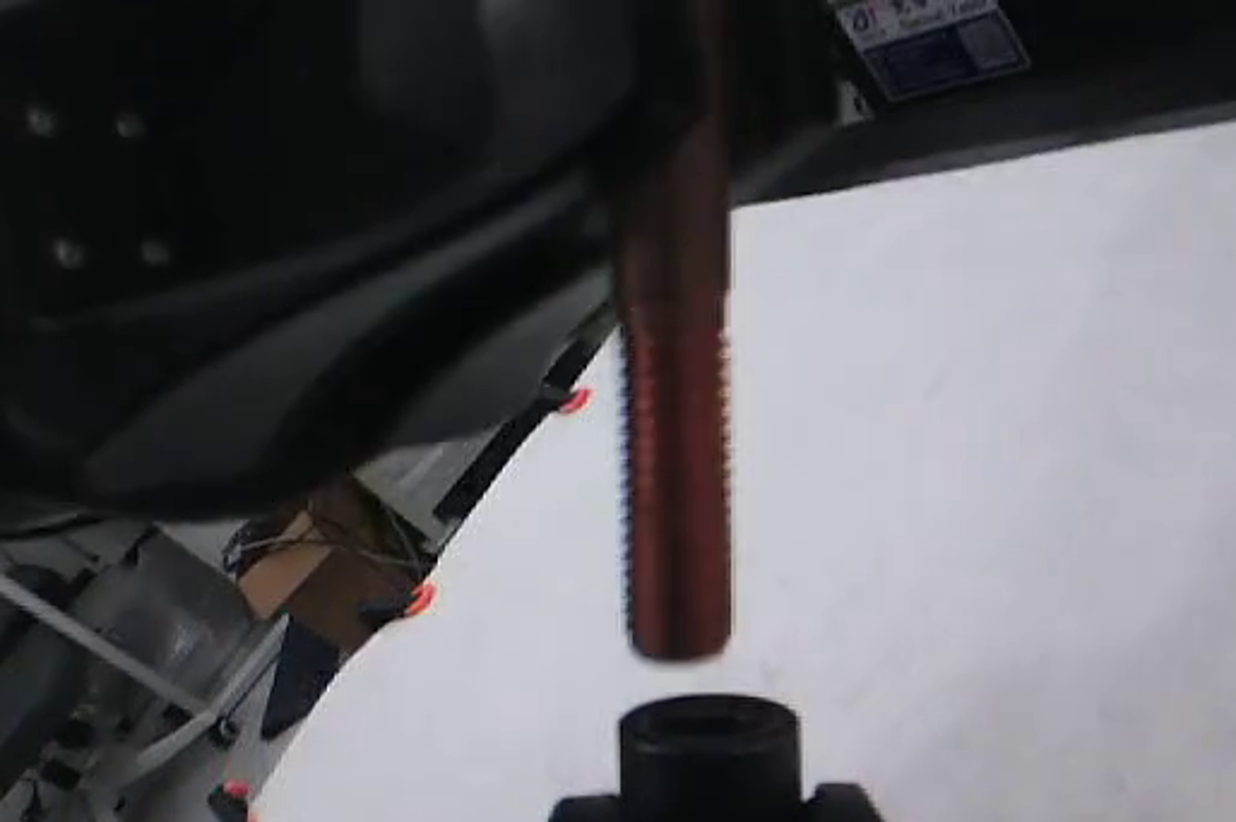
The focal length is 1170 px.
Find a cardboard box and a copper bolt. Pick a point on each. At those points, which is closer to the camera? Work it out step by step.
Cardboard box: pixel (333, 566), depth: about 230.2 cm
Copper bolt: pixel (674, 215), depth: about 8.8 cm
Depths: 8.8 < 230.2
Closer: copper bolt
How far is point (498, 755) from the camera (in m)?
0.519
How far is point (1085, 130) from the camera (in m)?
0.547
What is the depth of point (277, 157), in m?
0.102
